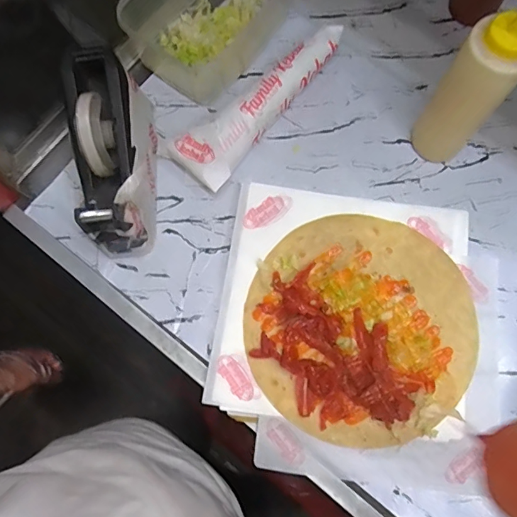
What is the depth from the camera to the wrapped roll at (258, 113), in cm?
54.2
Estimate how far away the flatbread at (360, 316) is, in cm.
48.4
